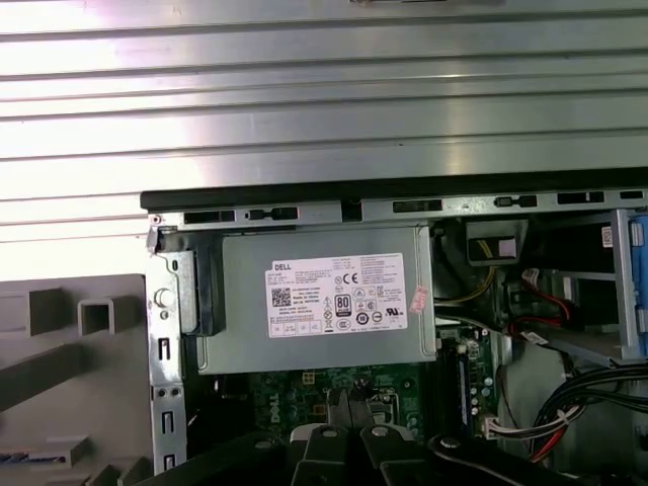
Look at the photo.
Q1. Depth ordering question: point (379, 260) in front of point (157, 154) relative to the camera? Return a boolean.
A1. True

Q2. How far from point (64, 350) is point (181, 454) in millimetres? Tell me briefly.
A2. Somewhere around 211 millimetres.

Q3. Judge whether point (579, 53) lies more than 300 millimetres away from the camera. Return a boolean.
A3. True

